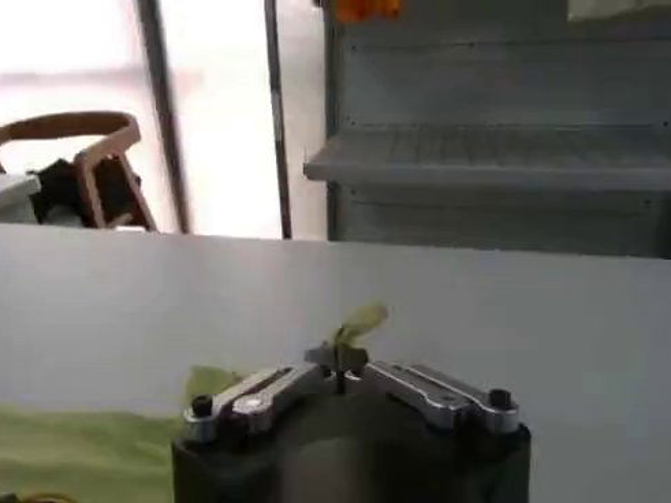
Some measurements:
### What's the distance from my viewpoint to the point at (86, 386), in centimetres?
roughly 28.0 cm

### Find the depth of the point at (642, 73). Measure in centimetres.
roughly 112.6 cm

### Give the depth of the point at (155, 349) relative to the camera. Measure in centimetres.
roughly 31.3 cm

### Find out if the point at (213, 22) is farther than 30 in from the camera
yes

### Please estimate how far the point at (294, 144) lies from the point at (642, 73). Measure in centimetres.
roughly 99.5 cm

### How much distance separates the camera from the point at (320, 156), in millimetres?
roughly 1044 mm

